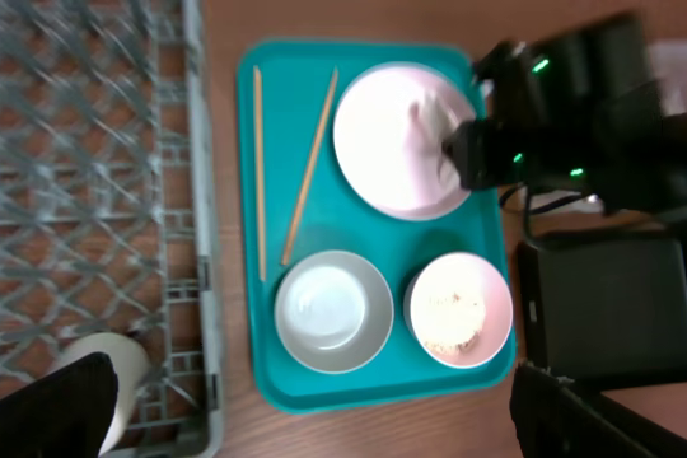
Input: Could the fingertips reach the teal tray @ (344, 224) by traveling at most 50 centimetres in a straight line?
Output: Yep
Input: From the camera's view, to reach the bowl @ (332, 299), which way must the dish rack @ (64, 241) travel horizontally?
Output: Right
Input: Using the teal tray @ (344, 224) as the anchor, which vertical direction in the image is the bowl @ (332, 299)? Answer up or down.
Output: Down
